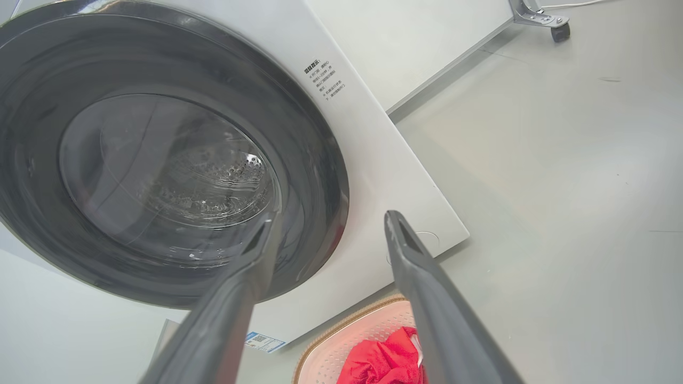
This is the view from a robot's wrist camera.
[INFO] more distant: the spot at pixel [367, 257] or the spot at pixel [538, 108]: The spot at pixel [538, 108].
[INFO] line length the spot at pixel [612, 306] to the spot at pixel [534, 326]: 10.5 centimeters.
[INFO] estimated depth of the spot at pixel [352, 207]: 45.3 centimeters.
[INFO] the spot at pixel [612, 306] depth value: 35.5 centimeters.
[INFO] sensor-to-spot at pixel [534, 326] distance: 40.4 centimeters.
